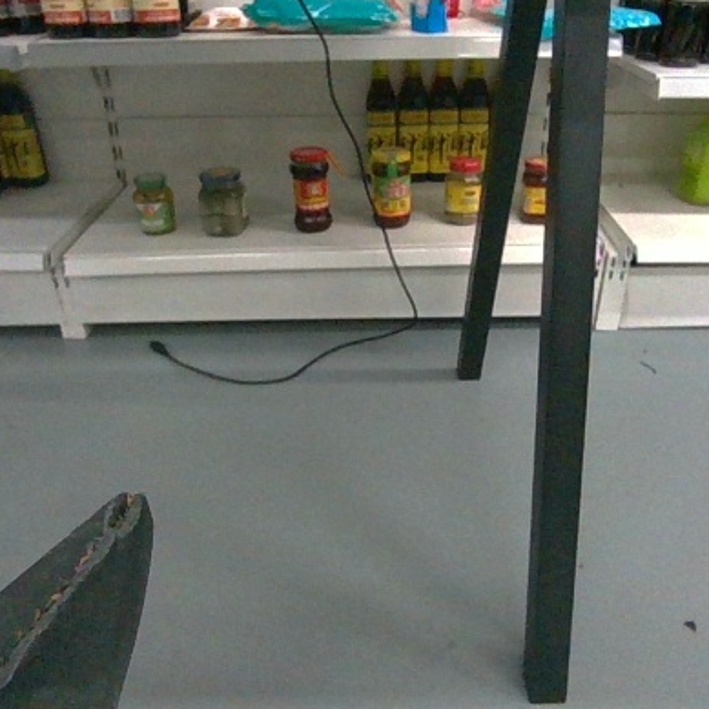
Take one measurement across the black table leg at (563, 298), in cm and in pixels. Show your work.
Actual size ≈ 3.9 cm
Opposite edges: (544, 298), (591, 300)
Apparent size = sqrt((591 - 544)^2 + (300 - 298)^2) = 47 px
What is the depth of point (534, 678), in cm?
69.5
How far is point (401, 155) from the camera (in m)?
1.212
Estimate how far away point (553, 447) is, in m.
0.636
